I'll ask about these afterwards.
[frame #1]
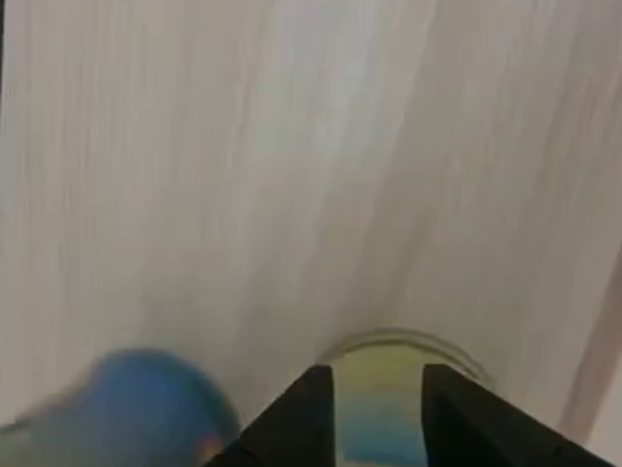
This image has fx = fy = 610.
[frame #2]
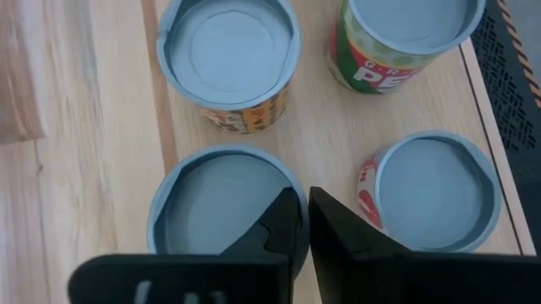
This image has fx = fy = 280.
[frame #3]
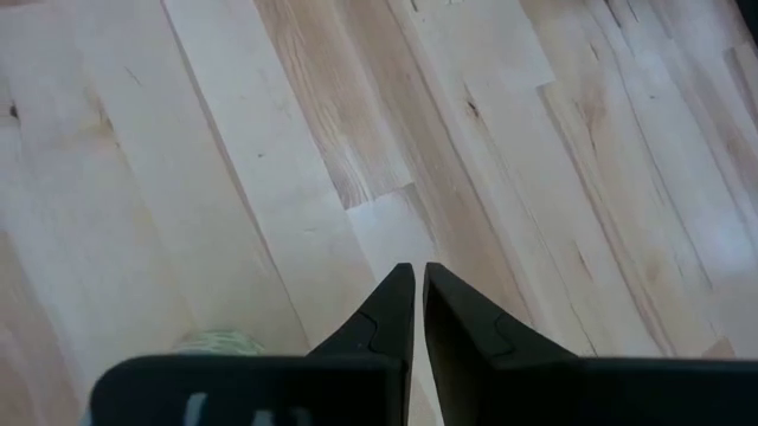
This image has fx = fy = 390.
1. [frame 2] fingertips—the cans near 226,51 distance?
Around 7.7 centimeters.
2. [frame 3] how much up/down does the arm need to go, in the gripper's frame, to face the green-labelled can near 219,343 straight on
6.3 centimeters down.
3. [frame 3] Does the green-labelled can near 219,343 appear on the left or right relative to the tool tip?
Left.
